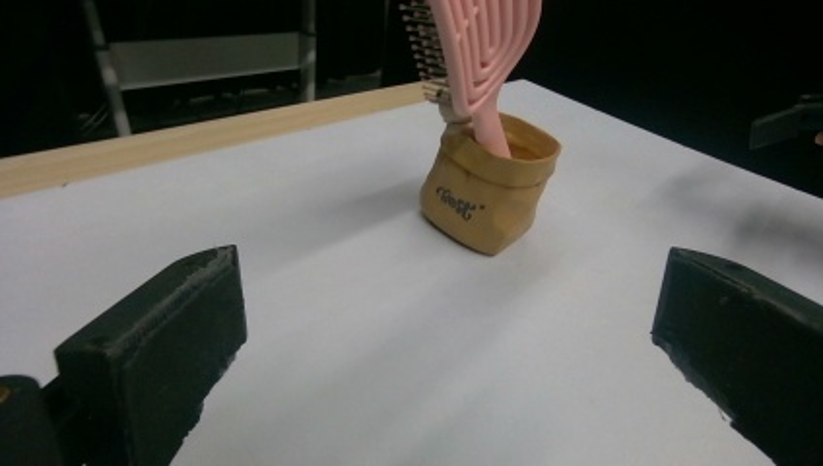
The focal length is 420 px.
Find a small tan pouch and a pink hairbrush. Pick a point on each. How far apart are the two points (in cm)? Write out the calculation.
Small tan pouch: at (482, 189), depth ≈ 27.0 cm
Pink hairbrush: at (470, 33), depth ≈ 19.5 cm
Difference in the image plane ≈ 6.7 cm
Depth difference = 27.0 - 19.5 = 7.5 cm
Distance = √(difference in the image plane² + depth difference²) = √(6.7² + 7.5²) = 10.1 cm
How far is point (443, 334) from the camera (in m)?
0.240
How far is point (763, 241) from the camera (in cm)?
38.5
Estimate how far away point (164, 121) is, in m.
1.734
